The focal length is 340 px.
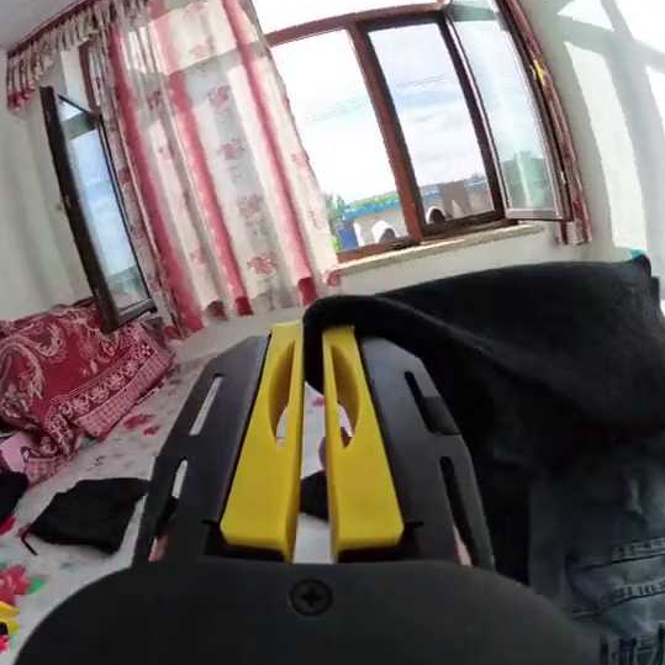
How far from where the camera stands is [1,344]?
3.893 ft

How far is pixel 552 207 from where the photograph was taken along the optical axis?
1.70 metres

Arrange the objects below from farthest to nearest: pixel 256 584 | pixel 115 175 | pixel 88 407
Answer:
pixel 115 175 → pixel 88 407 → pixel 256 584

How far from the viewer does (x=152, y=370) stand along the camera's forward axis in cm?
196.8

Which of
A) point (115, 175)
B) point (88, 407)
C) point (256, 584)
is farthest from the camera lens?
point (115, 175)

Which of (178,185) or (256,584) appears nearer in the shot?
(256,584)

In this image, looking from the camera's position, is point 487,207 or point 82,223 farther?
point 487,207

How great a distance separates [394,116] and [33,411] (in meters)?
2.58

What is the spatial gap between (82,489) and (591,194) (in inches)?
113.16

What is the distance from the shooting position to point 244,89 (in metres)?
1.71

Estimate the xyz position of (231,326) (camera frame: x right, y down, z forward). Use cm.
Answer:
(-62.9, -3.8, 209.5)

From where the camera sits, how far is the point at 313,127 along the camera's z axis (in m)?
2.00

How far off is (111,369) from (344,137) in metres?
2.00

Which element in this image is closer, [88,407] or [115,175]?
[88,407]

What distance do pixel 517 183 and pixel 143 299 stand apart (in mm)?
2577

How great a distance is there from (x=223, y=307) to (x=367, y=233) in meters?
1.03

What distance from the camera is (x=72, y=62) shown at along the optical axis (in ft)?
5.22

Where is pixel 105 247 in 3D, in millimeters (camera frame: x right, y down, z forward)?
(-1407, -535, 1829)

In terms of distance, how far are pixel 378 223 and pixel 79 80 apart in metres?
2.45

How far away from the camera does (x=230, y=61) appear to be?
5.385ft

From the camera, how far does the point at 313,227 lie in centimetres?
195.3

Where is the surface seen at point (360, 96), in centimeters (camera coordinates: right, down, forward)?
(21.4, -151.5, 194.5)

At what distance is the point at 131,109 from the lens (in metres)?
1.67
